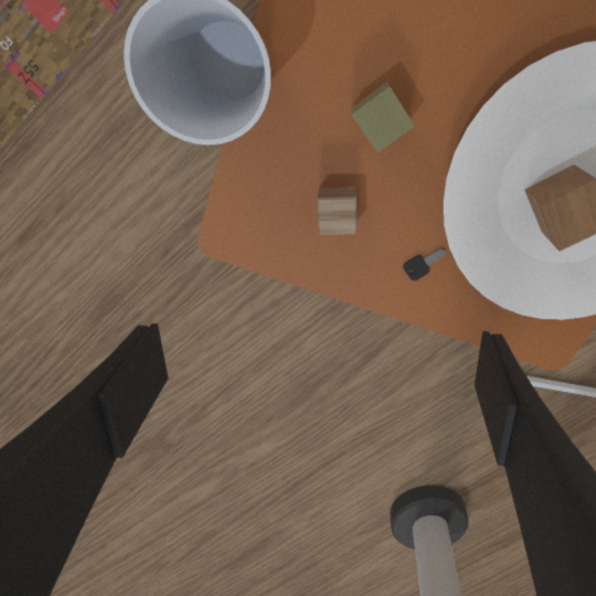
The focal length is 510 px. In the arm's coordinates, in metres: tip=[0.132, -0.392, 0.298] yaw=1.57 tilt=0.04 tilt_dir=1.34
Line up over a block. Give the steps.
Block: at (382, 117)
Spot straight below the gripper: (340, 128)
Offset right in the picture ≈ 0.030 m
Offset up in the picture ≈ 0.014 m
Picture right, in the arm's axes = (cos(yaw), sin(yaw)) = (cos(1.57), sin(1.57)) = (0.001, 1.000)
Picture up, in the arm's axes = (-sin(yaw), cos(yaw)) = (-1.000, 0.001)
Move = offset right × picture right + offset up × picture up = 0.030 × (0.001, 1.000) + 0.014 × (-1.000, 0.001) = (-0.014, 0.030) m
Target = tip + move = (0.132, -0.392) + (-0.014, 0.030) = (0.118, -0.362) m
Distance to move = √((-0.014)² + 0.030²) = 0.033 m
Lined up already (within 0.02 m)? 0.033 ≥ 0.02, so no
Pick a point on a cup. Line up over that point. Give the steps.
Cup: at (198, 68)
Spot straight below the gripper: (340, 128)
Offset right in the picture ≈ -0.102 m
Offset up in the picture ≈ 0.040 m
Picture right, in the arm's axes = (cos(yaw), sin(yaw)) = (cos(1.57), sin(1.57)) = (0.001, 1.000)
Picture up, in the arm's axes = (-sin(yaw), cos(yaw)) = (-1.000, 0.001)
Move = offset right × picture right + offset up × picture up = -0.102 × (0.001, 1.000) + 0.040 × (-1.000, 0.001) = (-0.040, -0.102) m
Target = tip + move = (0.132, -0.392) + (-0.040, -0.102) = (0.092, -0.494) m
Distance to move = √((-0.040)² + (-0.102)²) = 0.110 m
Lined up already (within 0.02 m)? 0.110 ≥ 0.02, so no
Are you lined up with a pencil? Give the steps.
Pencil: at (572, 387)
Spot straight below the gripper: (340, 128)
Offset right in the picture ≈ 0.231 m
Offset up in the picture ≈ -0.243 m
Picture right, in the arm's axes = (cos(yaw), sin(yaw)) = (cos(1.57), sin(1.57)) = (0.001, 1.000)
Picture up, in the arm's axes = (-sin(yaw), cos(yaw)) = (-1.000, 0.001)
Move = offset right × picture right + offset up × picture up = 0.231 × (0.001, 1.000) + (-0.243) × (-1.000, 0.001) = (0.243, 0.231) m
Target = tip + move = (0.132, -0.392) + (0.243, 0.231) = (0.375, -0.161) m
Distance to move = √(0.243² + 0.231²) = 0.335 m
Lined up (within 0.02 m)? 0.335 ≥ 0.02, so no
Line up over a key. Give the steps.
Key: at (422, 264)
Spot straight below the gripper: (340, 128)
Offset right in the picture ≈ 0.071 m
Offset up in the picture ≈ -0.112 m
Picture right, in the arm's axes = (cos(yaw), sin(yaw)) = (cos(1.57), sin(1.57)) = (0.001, 1.000)
Picture up, in the arm's axes = (-sin(yaw), cos(yaw)) = (-1.000, 0.001)
Move = offset right × picture right + offset up × picture up = 0.071 × (0.001, 1.000) + (-0.112) × (-1.000, 0.001) = (0.112, 0.071) m
Target = tip + move = (0.132, -0.392) + (0.112, 0.071) = (0.244, -0.321) m
Distance to move = √(0.112² + 0.071²) = 0.133 m
Lined up already (within 0.02 m)? 0.133 ≥ 0.02, so no
